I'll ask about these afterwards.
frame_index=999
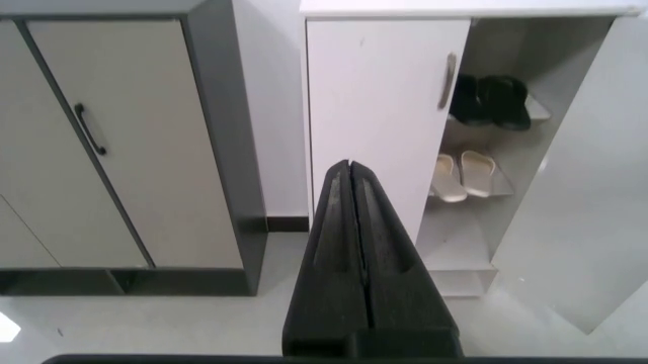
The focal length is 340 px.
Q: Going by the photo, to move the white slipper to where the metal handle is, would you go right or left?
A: left
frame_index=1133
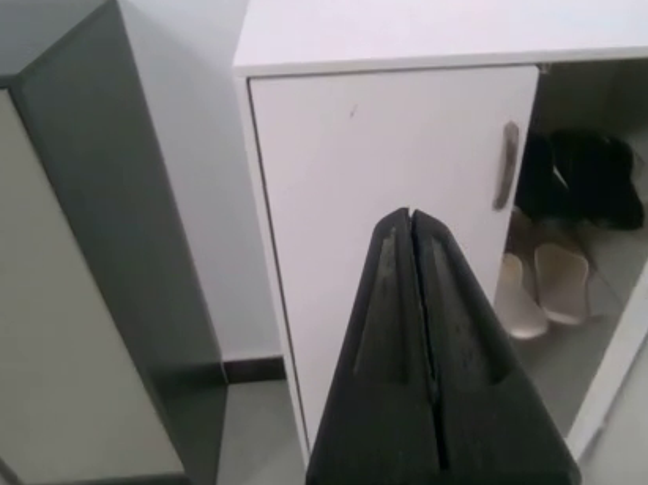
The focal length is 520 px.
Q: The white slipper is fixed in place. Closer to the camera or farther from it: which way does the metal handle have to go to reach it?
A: farther
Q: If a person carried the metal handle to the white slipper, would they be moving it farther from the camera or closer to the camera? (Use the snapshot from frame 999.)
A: farther
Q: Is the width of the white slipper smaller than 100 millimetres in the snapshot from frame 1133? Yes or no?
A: yes
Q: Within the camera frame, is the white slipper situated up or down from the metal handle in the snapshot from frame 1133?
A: down
